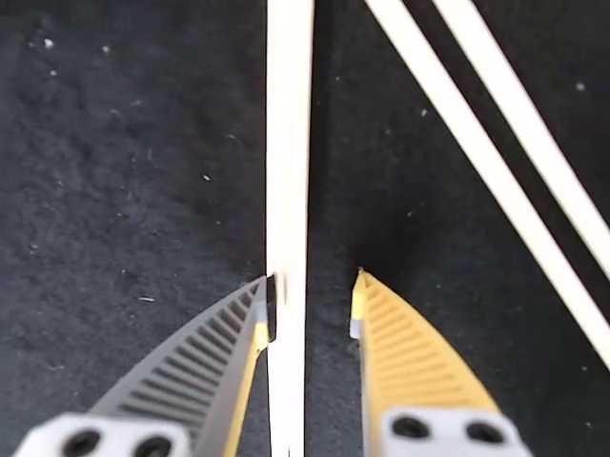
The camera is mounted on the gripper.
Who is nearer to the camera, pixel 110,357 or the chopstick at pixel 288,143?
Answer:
The chopstick at pixel 288,143
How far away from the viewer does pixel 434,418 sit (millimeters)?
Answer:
76 mm
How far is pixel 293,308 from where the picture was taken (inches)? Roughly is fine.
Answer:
6 in
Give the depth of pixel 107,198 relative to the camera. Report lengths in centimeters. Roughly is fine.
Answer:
13 cm
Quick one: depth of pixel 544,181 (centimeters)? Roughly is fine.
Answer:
12 cm
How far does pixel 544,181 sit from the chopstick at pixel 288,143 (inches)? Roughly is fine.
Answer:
3 in
